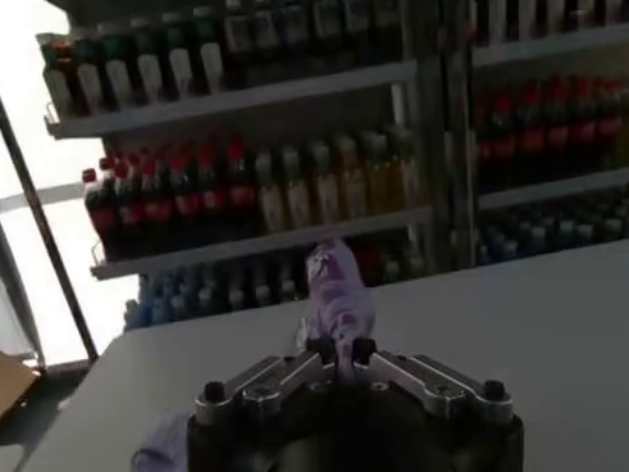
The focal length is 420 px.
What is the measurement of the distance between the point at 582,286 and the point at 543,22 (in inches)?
32.86

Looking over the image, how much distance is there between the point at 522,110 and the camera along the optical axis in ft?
3.537

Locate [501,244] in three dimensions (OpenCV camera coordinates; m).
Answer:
(0.524, 0.024, 1.183)

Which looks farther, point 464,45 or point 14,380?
point 14,380

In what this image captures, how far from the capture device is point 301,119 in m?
1.339

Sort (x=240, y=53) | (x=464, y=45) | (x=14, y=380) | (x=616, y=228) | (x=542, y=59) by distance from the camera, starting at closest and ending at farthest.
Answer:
1. (x=464, y=45)
2. (x=240, y=53)
3. (x=616, y=228)
4. (x=542, y=59)
5. (x=14, y=380)

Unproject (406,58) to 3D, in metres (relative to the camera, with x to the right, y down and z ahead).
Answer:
(0.225, -0.434, 1.039)

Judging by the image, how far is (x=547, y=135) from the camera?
43.07 inches

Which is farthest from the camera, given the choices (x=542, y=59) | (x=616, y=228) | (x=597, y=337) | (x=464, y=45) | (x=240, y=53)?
(x=542, y=59)

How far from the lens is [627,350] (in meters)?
0.391

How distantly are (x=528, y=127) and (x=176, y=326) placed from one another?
978 mm

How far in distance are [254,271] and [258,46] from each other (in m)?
0.631

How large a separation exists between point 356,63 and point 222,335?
0.782 m

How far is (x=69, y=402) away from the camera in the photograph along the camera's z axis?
44.9 cm

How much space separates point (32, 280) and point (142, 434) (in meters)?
1.774

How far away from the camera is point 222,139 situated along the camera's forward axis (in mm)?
1257

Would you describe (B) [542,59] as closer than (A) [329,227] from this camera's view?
No

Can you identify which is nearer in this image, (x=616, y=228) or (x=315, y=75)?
(x=315, y=75)

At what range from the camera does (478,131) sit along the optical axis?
3.496ft

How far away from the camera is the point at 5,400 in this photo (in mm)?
1641

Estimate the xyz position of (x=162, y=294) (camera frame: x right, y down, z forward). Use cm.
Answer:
(-45.8, 17.5, 126.2)

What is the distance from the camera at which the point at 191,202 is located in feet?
3.477

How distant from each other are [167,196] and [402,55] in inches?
26.85
